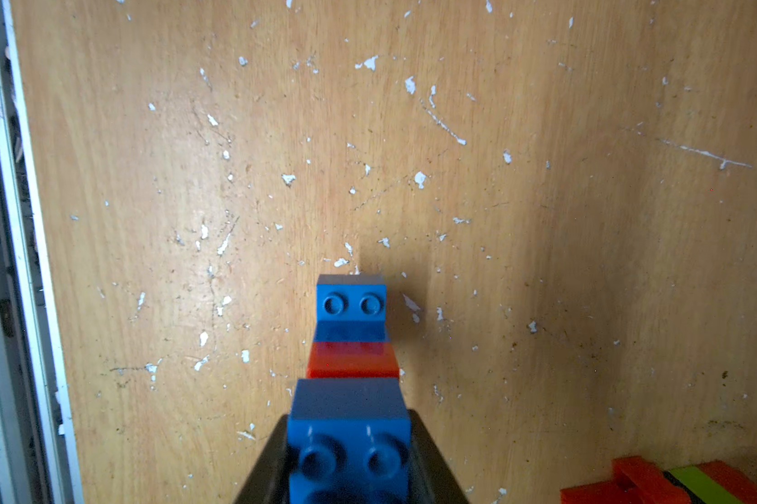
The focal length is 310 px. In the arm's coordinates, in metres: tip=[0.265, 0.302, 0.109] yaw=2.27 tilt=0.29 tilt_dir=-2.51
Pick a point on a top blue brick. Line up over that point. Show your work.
Top blue brick: pixel (352, 296)
Where the gripper would land: (340, 430)
Offset right in the image ≈ 0.006 m
Offset up in the image ≈ 0.026 m
Image right, in the arm's axes = (cos(yaw), sin(yaw)) = (cos(2.27), sin(2.27)) = (-0.644, 0.765)
Image up, in the arm's axes = (-sin(yaw), cos(yaw)) = (-0.765, -0.644)
Move = offset right * image right + offset up * image up = 0.006 * (-0.644, 0.765) + 0.026 * (-0.765, -0.644) = (-0.024, -0.012) m
Goal = tip + move = (0.265, 0.302) + (-0.024, -0.012) = (0.241, 0.290) m
Length of the move = sqrt((-0.024)^2 + (-0.012)^2) = 0.027 m
Lined up before the move (within 0.02 m)? 0.027 >= 0.02, so no
